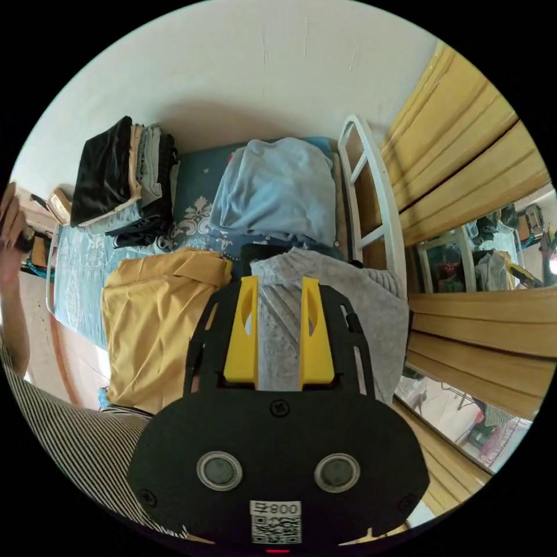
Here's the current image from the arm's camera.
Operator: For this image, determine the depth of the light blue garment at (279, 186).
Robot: 45.3 centimetres
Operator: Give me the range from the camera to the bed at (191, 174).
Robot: 61.8 centimetres
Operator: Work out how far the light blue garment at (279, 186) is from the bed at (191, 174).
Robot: 50.8 centimetres
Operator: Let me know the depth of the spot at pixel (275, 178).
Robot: 45.7 centimetres
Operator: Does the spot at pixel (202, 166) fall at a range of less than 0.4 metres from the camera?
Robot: no
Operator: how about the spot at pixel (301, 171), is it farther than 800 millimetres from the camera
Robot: no
